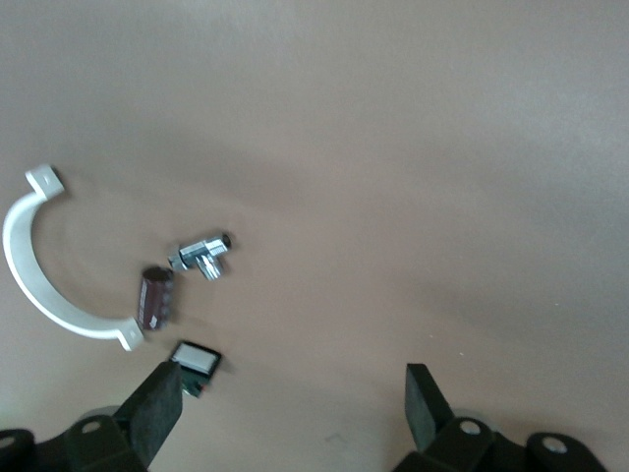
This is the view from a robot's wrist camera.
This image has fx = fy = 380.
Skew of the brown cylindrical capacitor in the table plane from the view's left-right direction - 77 deg
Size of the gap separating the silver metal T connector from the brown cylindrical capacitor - 1.8 centimeters
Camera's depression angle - 67 deg
